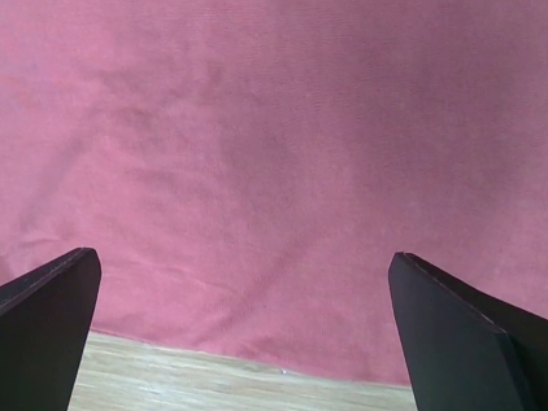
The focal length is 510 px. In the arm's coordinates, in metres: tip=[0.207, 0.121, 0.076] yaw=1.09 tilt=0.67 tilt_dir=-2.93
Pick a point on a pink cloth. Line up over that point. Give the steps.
Pink cloth: pixel (248, 108)
Spot straight below the gripper: (316, 191)
Offset right in the image ≈ -0.030 m
Offset up in the image ≈ 0.031 m
Image right, in the arm's axes = (cos(yaw), sin(yaw)) = (cos(1.09), sin(1.09)) = (0.462, 0.887)
Image up, in the arm's axes = (-sin(yaw), cos(yaw)) = (-0.887, 0.462)
Move = offset right · image right + offset up · image up = -0.030 · (0.462, 0.887) + 0.031 · (-0.887, 0.462) = (-0.041, -0.012) m
Target = tip + move = (0.207, 0.121) + (-0.041, -0.012) = (0.166, 0.109) m
Distance to move = √((-0.041)² + (-0.012)²) = 0.043 m
Lined up before the move (within 0.02 m)? 0.043 ≥ 0.02, so no
